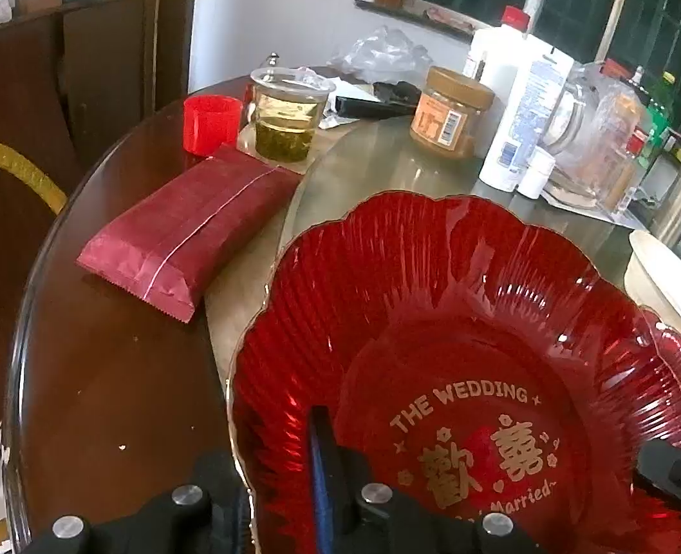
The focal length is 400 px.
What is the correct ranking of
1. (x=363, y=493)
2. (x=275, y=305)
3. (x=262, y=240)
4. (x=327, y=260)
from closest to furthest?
(x=363, y=493), (x=275, y=305), (x=327, y=260), (x=262, y=240)

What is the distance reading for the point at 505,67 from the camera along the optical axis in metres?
0.350

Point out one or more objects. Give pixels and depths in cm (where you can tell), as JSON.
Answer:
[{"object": "red scalloped wedding plate", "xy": [479, 343], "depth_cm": 18.2}, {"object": "glass pitcher", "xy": [601, 131]}, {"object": "red tissue pack", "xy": [195, 227], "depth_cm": 22.8}, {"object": "round table", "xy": [105, 395], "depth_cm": 15.6}, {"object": "red cup", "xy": [212, 121], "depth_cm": 31.6}, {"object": "peanut butter jar", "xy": [450, 111], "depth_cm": 34.8}]

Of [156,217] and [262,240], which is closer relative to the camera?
[156,217]

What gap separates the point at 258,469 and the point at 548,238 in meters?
0.176

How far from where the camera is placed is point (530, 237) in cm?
19.1

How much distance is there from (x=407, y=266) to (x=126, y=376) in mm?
144

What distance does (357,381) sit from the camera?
151mm

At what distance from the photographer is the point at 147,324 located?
19.1 centimetres

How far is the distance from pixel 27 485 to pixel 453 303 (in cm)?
21.5

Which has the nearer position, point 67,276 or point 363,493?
point 363,493

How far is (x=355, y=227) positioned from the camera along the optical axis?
0.175 metres

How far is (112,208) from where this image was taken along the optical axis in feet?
0.829

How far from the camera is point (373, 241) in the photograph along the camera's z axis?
0.586 ft

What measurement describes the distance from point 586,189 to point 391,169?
334 millimetres

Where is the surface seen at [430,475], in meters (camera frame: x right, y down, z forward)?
(0.036, 0.071, 0.131)

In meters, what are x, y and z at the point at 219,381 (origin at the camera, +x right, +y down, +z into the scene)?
(-0.058, 0.050, 0.180)

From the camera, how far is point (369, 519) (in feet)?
0.229
